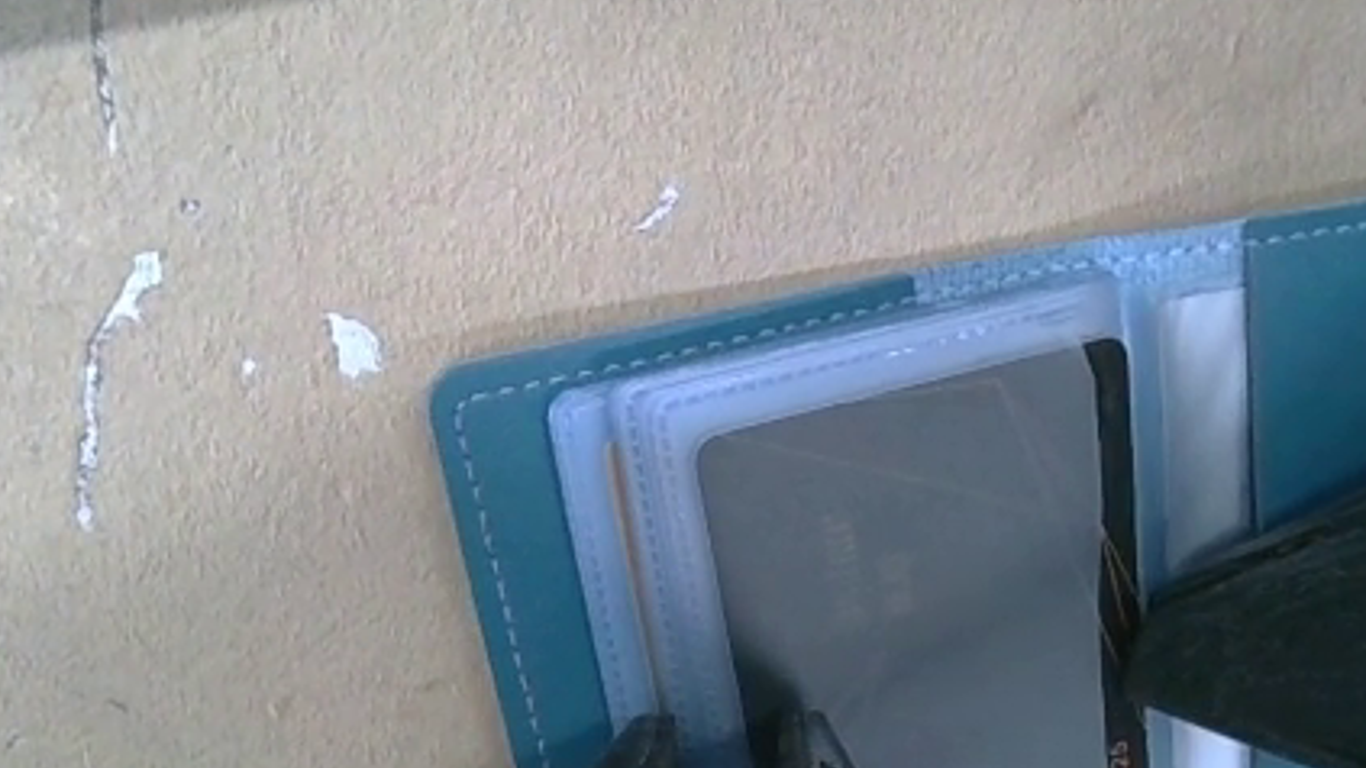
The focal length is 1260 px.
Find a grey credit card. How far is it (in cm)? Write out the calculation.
Pixel: (921, 550)
Endpoints: (745, 709), (1132, 635)
Apparent size = √((1132 − 745)² + (709 − 635)²) = 394 px
Actual size ≈ 5.2 cm
Depth = focal length × actual size / apparent size = 1260 × 5.2 / 394 = 16.6 cm
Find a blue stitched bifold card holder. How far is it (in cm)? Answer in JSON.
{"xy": [741, 511], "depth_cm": 14.5}
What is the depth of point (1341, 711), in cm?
14.8
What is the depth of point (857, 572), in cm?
15.1
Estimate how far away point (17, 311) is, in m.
0.12
